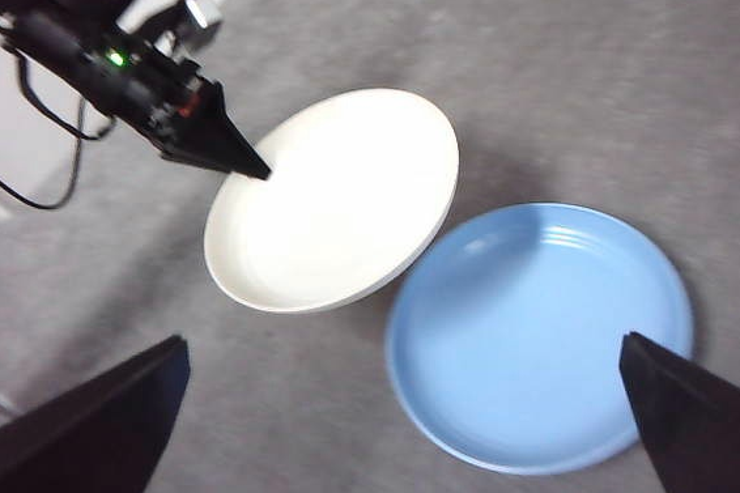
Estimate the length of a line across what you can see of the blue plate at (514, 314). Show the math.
Actual size ~ 19.6 cm
Edge pixels: (458, 456), (611, 218)
Size in pixels = sqrt((611 - 458)**2 + (456 - 218)**2) = 283 px
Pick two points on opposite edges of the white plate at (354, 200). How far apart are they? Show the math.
Actual size ~ 19.6 cm
Edge pixels: (237, 300), (432, 105)
Size in pixels = sqrt((432 - 237)**2 + (300 - 105)**2) = 276 px
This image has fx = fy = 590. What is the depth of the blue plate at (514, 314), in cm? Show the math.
Depth = focal length * actual size / size in pixels = 590 * 19.6 / 283 = 40.9 cm
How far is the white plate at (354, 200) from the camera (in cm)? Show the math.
Depth = focal length * actual size / size in pixels = 590 * 19.6 / 276 = 41.9 cm
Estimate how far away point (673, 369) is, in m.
0.103
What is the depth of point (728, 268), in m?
0.400
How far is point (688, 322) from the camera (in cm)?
36.5
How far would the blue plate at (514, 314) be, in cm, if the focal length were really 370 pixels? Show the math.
Depth = focal length * actual size / size in pixels = 370 * 19.6 / 283 = 25.6 cm
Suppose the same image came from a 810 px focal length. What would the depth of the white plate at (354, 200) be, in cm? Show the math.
Depth = focal length * actual size / size in pixels = 810 * 19.6 / 276 = 57.5 cm
